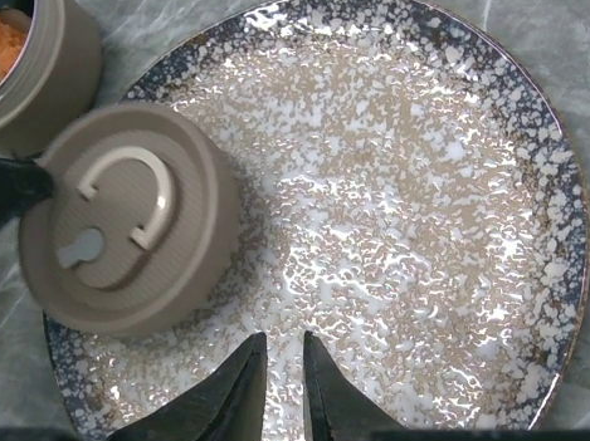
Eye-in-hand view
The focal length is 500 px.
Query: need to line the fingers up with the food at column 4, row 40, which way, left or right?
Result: That's left.
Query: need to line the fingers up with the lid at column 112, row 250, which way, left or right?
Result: That's left.
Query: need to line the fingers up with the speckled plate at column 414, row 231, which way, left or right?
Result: That's right.
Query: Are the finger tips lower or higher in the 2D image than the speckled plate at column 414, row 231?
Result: In the 2D image, the finger tips appear lower than the speckled plate at column 414, row 231.
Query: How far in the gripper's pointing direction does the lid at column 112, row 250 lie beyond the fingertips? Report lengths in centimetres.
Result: Roughly 8.1 centimetres.
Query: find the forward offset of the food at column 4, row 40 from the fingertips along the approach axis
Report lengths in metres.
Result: Estimated 0.211 metres.
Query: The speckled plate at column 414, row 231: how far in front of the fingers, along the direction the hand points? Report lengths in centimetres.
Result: 8.3 centimetres.
